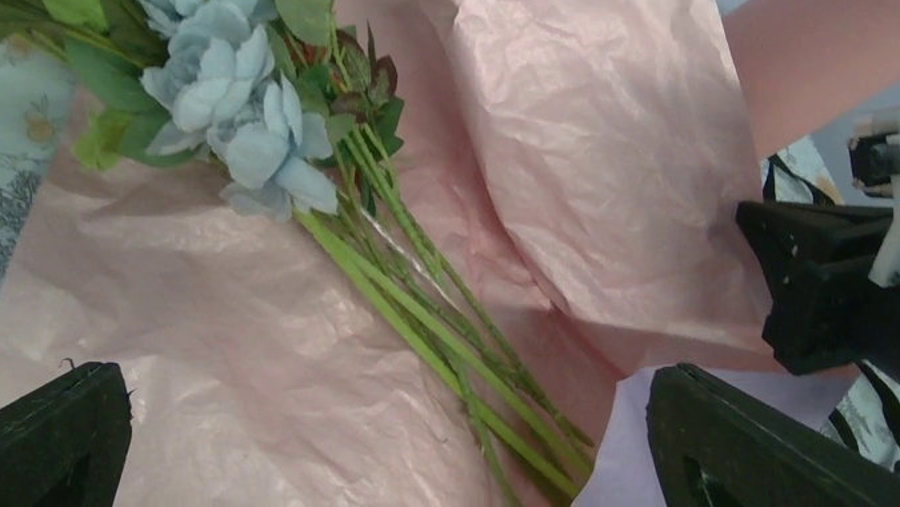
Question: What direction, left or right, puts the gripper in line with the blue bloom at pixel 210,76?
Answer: left

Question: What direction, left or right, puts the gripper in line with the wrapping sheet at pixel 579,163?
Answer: right

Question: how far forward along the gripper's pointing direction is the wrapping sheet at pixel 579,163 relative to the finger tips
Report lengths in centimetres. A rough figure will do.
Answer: 25

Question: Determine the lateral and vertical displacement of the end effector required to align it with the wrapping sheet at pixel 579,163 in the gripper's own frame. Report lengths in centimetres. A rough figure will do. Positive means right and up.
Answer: 12, -6

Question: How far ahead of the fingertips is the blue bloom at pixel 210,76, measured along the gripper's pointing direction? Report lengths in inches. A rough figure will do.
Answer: 7

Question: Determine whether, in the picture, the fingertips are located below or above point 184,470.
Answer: above

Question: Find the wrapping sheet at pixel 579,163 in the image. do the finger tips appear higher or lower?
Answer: lower

